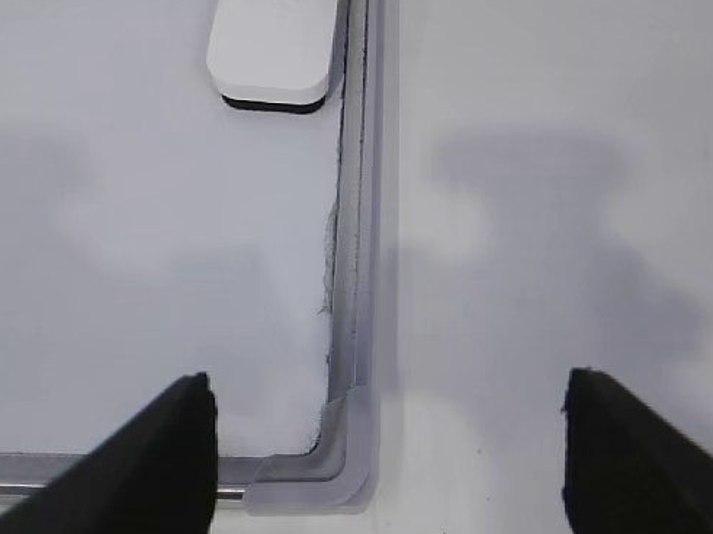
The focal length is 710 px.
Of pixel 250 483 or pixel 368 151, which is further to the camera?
pixel 368 151

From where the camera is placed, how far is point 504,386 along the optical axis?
312 millimetres

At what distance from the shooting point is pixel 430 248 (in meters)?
0.347

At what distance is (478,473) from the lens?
0.293 m

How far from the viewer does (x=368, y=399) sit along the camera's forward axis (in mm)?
293

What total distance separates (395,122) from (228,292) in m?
0.134

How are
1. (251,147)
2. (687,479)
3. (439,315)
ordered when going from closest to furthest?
(687,479) → (439,315) → (251,147)

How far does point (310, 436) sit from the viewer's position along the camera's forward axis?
29.0 centimetres

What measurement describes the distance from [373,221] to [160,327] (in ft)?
0.361

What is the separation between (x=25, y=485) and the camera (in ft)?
0.922

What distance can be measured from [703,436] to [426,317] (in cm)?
12.9

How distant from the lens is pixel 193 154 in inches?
14.36

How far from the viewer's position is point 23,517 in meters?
0.080

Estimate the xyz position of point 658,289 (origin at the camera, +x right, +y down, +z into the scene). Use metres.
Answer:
(0.144, 0.011, 0.334)

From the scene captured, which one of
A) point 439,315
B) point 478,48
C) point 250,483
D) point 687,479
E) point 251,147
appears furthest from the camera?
point 478,48

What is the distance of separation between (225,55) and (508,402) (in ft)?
0.707

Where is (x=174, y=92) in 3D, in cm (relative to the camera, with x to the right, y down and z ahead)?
(-9.6, -9.3, 38.5)

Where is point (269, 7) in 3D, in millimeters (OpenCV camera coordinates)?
(-44, -132, 368)

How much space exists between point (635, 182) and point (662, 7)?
0.138m

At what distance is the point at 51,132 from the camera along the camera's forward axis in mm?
372

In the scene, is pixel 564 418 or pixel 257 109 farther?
pixel 257 109

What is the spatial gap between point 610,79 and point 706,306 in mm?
147

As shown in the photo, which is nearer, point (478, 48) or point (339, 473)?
point (339, 473)
